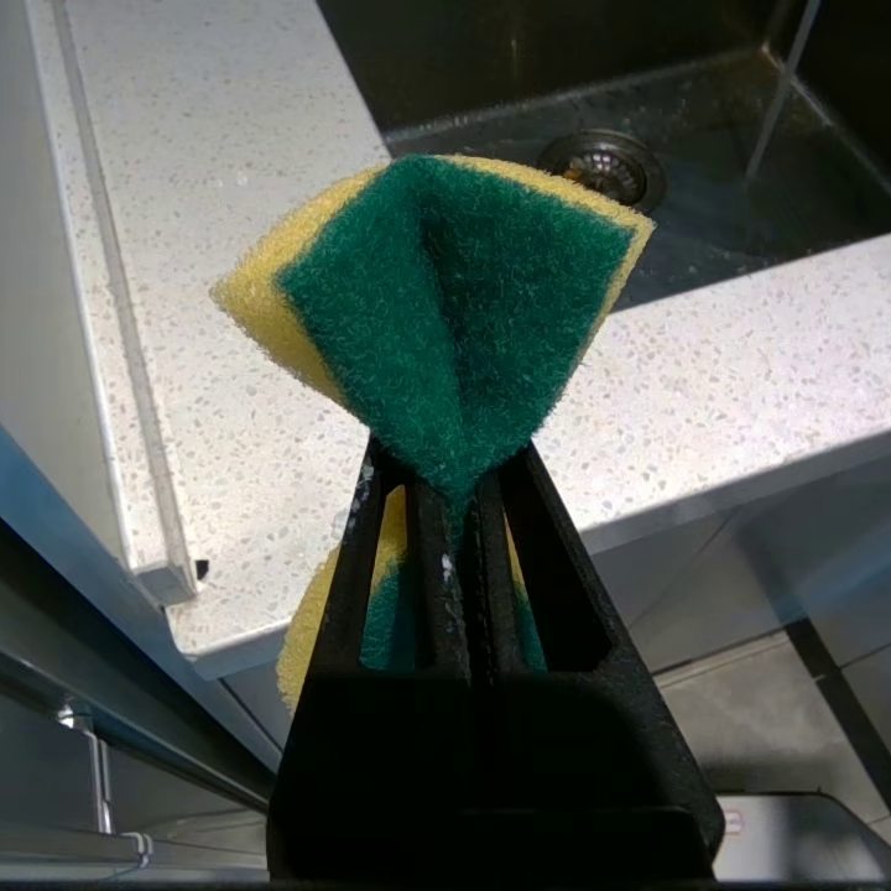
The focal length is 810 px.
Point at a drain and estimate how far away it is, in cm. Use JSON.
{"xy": [603, 159], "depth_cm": 76.0}
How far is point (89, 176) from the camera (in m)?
0.392
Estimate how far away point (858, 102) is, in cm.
74.8
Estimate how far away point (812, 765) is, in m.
1.046
